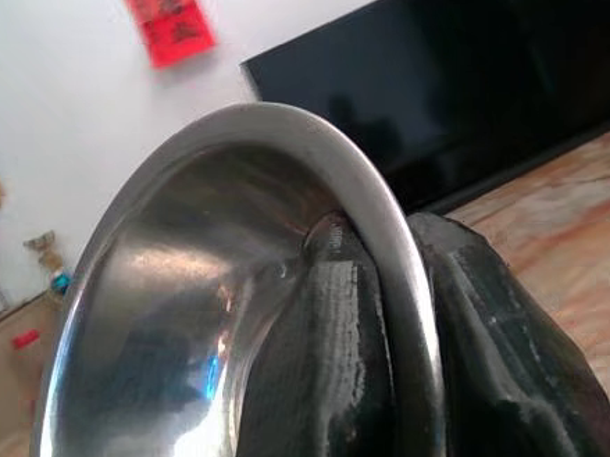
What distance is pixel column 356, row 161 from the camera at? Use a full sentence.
The distance from the camera to pixel column 356, row 161 is 8.8 centimeters.
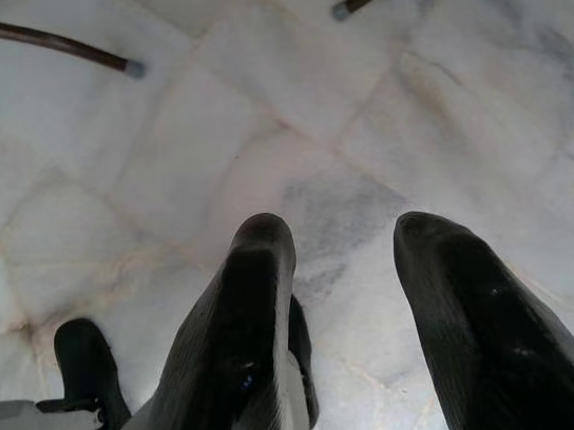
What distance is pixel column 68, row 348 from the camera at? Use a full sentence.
The distance from the camera to pixel column 68, row 348 is 63.0 centimeters.
